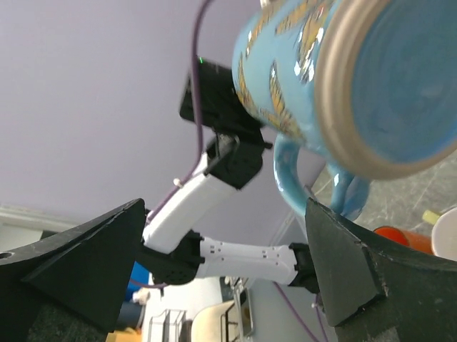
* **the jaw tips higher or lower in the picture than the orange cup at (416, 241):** Higher
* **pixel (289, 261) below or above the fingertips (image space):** Below
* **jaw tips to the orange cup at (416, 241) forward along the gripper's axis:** 0.110 m
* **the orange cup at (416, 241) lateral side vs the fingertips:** Right
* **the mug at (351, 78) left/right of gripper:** Right
